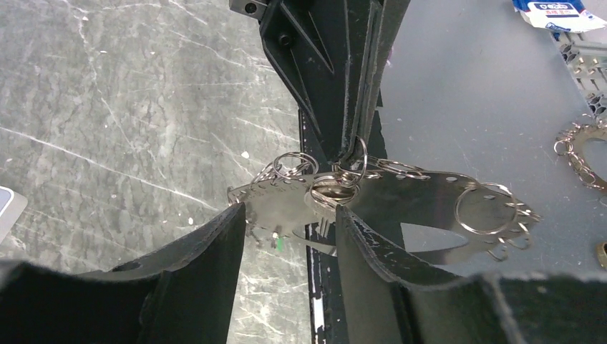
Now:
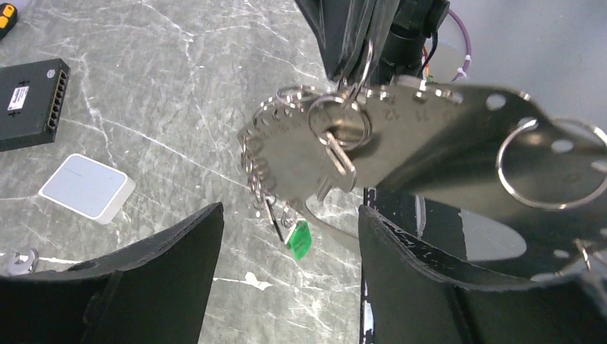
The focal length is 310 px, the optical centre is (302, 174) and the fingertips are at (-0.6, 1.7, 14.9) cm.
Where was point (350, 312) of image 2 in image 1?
[300, 312]
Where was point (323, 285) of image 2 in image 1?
[269, 289]
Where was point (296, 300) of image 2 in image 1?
[243, 309]
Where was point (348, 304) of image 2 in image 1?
[297, 304]
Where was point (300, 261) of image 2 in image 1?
[243, 266]
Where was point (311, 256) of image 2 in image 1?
[254, 260]
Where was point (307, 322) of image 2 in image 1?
[257, 330]
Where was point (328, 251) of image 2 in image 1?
[272, 252]
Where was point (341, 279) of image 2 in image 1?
[288, 279]
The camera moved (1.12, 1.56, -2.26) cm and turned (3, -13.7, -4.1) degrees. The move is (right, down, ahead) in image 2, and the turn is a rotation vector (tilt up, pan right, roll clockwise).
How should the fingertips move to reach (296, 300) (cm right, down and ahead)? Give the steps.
Match in image 1: (243, 309)
Lens distortion: small
With the camera's turn undone = (243, 309) rotated by (-3, 13.7, 4.1) degrees = (307, 324)
Disparity in y = 324 − 300 = 24 px
Pixels from centre = 324 − 174 = 150 px
Depth = (focal length × move down − pixels from centre × move ahead) / disparity = (310 × 1.56 − 150 × (-2.26)) / 24 = (483.6 − (-339)) / 24 = 822.6 / 24 = 34.3 cm
Right of the camera ≈ -0.7 cm
Down from the camera ≈ 14.1 cm
From the fingertips = (right, down, depth) − fingertips = (-0.7, 14.1, 34.3) − (-0.6, 1.7, 14.9) = (-0.1, 12.4, 19.4) cm
Between the fingers? no
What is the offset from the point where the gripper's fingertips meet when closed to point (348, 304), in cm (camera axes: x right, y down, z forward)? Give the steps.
Match in image 1: (297, 304)
Lens distortion: small
With the camera's turn undone = (297, 304) rotated by (-3, 13.7, 4.1) degrees = (363, 329)
Disparity in y = 329 − 304 = 25 px
Pixels from centre = 329 − 174 = 155 px
Depth = (focal length × move down − pixels from centre × move ahead) / disparity = (310 × 1.56 − 155 × (-2.26)) / 25 = (483.6 − (-350.3)) / 25 = 833.9 / 25 = 33.4 cm
Right of the camera ≈ 4.9 cm
Down from the camera ≈ 14.2 cm
From the fingertips = (right, down, depth) − fingertips = (4.9, 14.2, 33.4) − (-0.6, 1.7, 14.9) = (5.5, 12.5, 18.5) cm
Between the fingers? no
